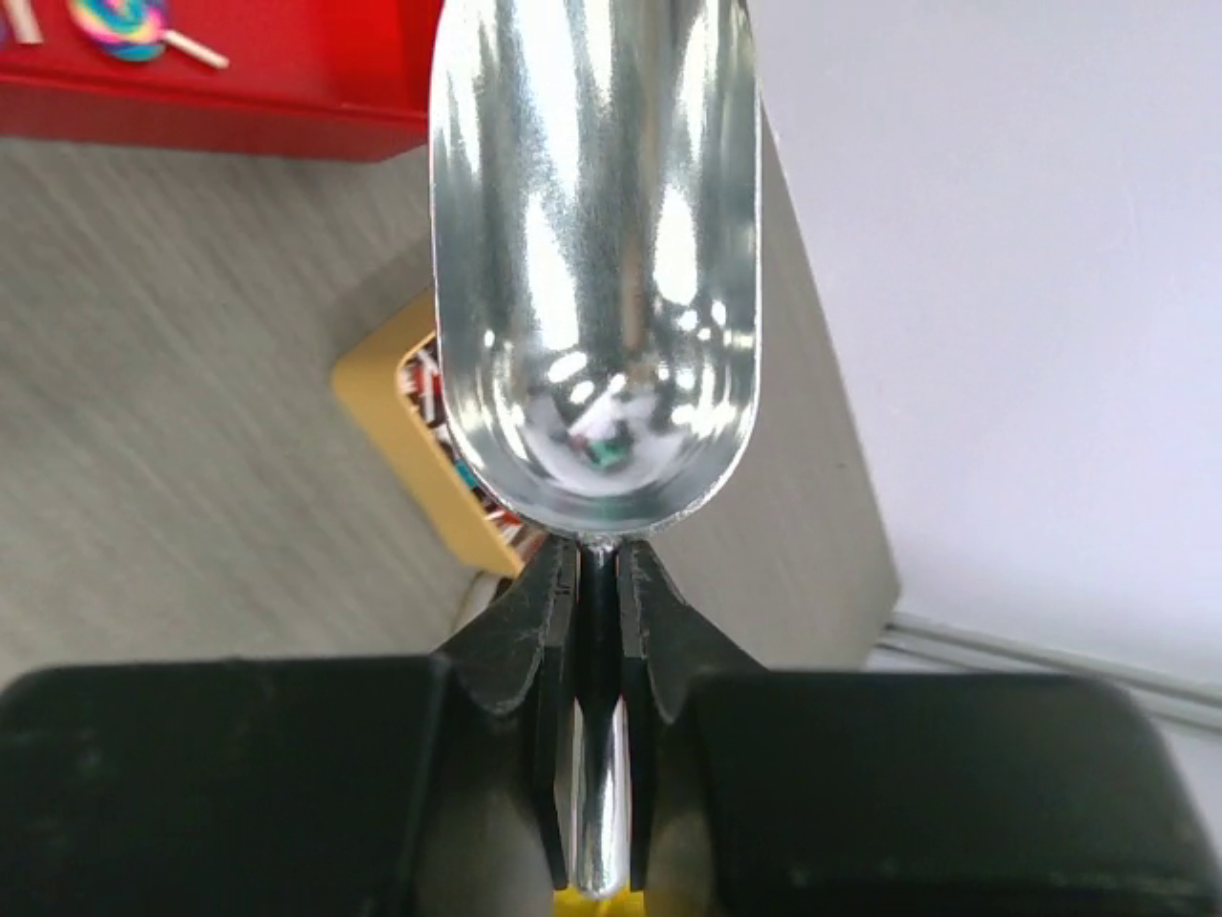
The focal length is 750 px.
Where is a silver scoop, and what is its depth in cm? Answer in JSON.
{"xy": [596, 123], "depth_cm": 12.1}
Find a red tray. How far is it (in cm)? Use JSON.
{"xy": [325, 81], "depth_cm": 27.3}
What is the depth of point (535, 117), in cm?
12.1
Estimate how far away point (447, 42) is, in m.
0.118
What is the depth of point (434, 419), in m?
0.306
